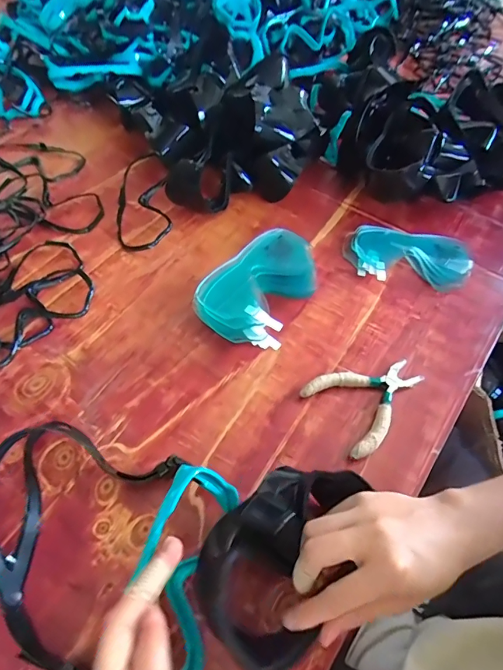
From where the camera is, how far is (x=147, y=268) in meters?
0.546

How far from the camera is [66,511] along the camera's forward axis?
14.75 inches

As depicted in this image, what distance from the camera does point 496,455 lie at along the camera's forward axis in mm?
571

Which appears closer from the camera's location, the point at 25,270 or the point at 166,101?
the point at 25,270

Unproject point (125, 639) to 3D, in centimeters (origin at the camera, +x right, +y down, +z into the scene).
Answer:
(-7.4, 17.9, 24.1)

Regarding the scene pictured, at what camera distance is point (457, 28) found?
1034mm

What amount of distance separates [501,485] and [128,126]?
72.2 centimetres

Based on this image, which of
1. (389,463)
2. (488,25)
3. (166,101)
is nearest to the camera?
(389,463)

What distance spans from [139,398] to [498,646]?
0.367m

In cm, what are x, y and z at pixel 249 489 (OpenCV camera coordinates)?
(-0.2, 14.9, 39.8)

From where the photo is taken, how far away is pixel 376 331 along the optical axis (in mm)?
502

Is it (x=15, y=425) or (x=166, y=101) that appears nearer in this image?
(x=15, y=425)

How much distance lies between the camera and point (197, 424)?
1.404ft

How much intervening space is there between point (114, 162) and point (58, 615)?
24.10 inches

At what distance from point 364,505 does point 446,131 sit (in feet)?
1.751

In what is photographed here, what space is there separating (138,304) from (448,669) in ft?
1.481

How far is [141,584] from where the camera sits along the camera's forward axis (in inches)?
10.11

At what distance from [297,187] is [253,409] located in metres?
0.381

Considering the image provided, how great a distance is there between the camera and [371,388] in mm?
458

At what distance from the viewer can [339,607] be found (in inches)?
10.78

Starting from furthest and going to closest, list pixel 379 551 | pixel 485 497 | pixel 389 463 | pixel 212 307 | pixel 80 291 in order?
pixel 80 291, pixel 212 307, pixel 389 463, pixel 485 497, pixel 379 551

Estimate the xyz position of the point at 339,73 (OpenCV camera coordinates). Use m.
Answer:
(0.163, -0.484, 0.763)

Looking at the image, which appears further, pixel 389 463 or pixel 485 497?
pixel 389 463
